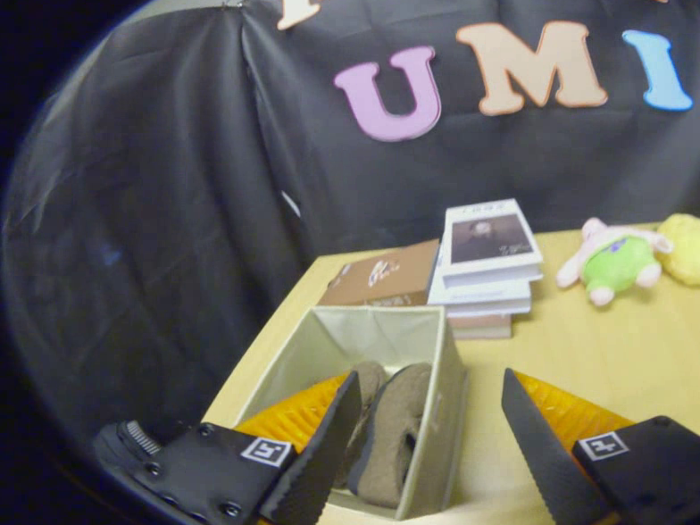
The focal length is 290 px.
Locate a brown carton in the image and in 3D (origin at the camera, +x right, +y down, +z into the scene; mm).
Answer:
[383,277], at (66, 33, 578)

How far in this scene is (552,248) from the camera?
57.2 cm

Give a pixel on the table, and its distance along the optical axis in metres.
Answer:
(660, 361), 0.214 metres

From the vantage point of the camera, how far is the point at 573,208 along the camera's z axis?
2.189 feet

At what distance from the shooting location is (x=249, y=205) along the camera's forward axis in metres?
0.973

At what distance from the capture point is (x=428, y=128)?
76.0cm

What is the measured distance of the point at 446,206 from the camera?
33.82 inches

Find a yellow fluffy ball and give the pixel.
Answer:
[696,250]

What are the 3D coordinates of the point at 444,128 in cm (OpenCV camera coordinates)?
(24.6, -45.3, 73.8)

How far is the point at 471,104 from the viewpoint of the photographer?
66.5 centimetres

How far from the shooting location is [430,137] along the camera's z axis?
0.770m

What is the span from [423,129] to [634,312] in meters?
0.769

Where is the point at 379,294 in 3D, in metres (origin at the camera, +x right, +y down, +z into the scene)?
(0.051, 0.065, 0.525)

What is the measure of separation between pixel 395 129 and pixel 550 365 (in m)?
0.818

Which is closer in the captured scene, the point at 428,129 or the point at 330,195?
the point at 428,129

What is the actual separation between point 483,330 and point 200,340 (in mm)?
831

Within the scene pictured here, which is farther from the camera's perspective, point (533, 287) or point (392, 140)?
point (392, 140)

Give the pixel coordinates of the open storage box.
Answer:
(441, 434)

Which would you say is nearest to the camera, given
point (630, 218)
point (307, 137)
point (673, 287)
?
point (673, 287)

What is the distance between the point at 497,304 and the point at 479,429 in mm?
217

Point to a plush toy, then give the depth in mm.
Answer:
[615, 265], 323 mm

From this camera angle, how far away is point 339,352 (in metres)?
0.417
